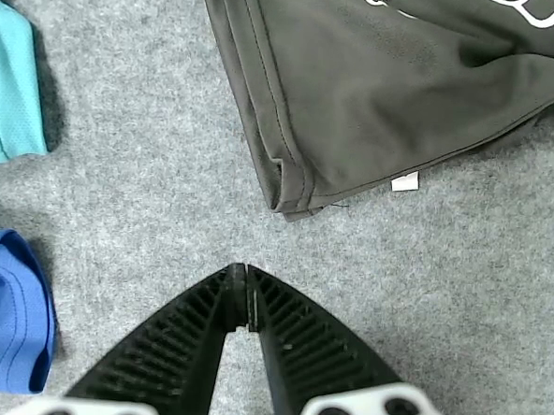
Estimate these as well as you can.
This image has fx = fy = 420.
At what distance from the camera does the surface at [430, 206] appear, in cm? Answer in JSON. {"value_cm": 22.8}
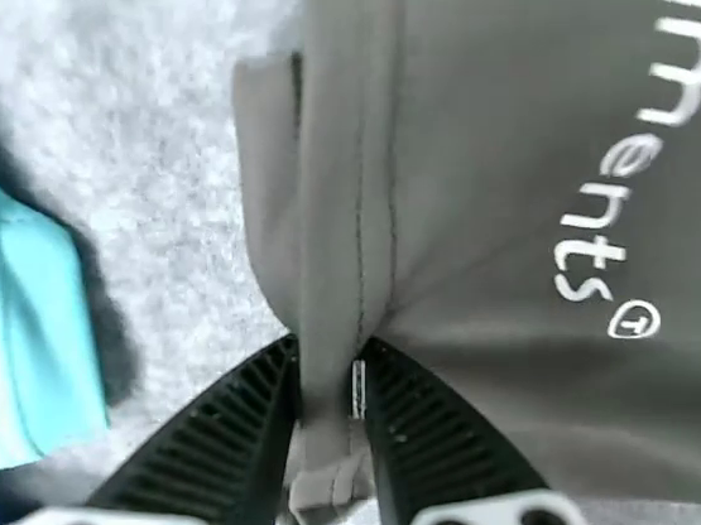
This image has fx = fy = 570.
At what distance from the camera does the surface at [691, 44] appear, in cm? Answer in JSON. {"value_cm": 11.7}
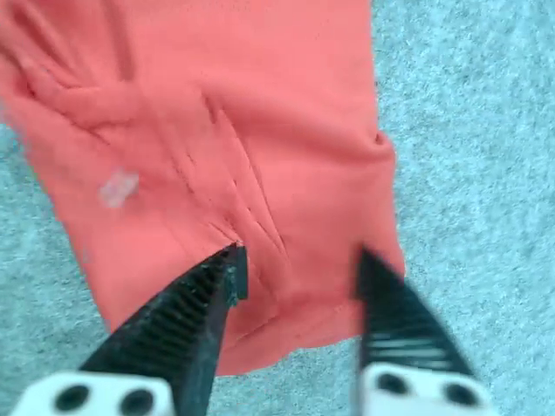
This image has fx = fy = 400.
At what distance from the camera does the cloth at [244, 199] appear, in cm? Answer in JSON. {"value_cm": 14.9}
